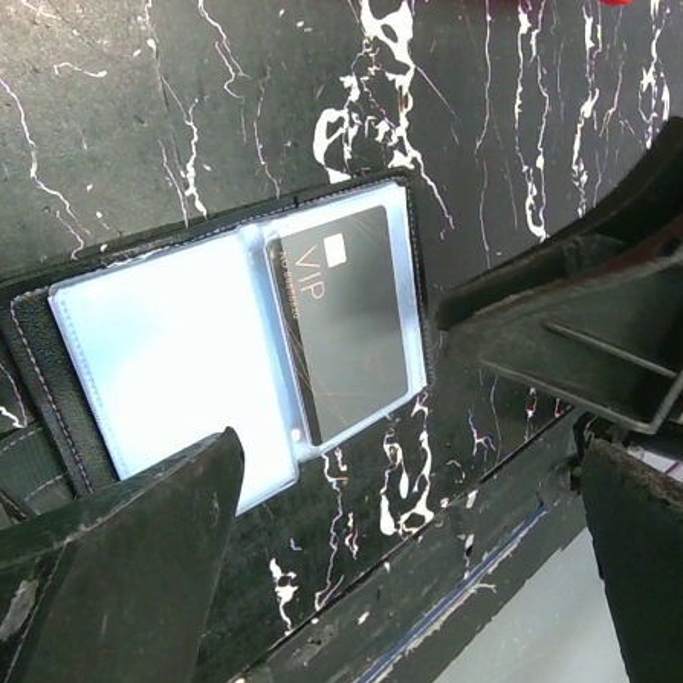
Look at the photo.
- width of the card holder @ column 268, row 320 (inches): 4.0
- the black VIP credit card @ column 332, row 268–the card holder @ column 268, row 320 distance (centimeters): 3.2
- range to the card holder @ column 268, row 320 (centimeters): 20.8
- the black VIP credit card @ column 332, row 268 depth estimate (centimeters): 22.1
